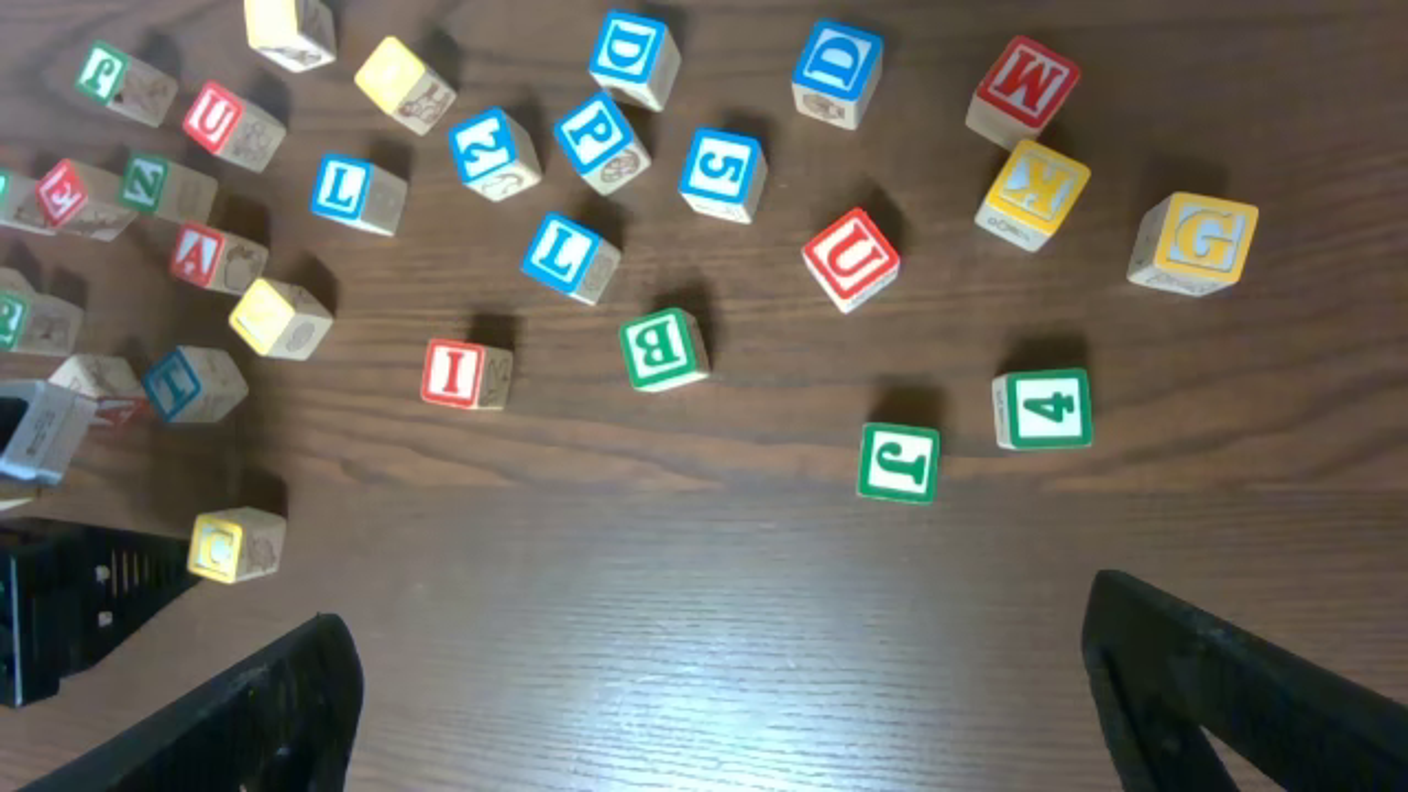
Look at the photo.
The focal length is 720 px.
(1) Calling sorted(objects, key=lambda o: o.y) on pixel coordinates with y pointing down, which is first, the blue-lettered cube @ column 839, row 67 or the red-lettered cube @ column 852, row 260?
Solution: the blue-lettered cube
(2) Suppose the image is a map with north at the top. Is the blue-lettered cube @ column 839, row 67 north of the red-lettered cube @ column 852, row 260?
Solution: yes
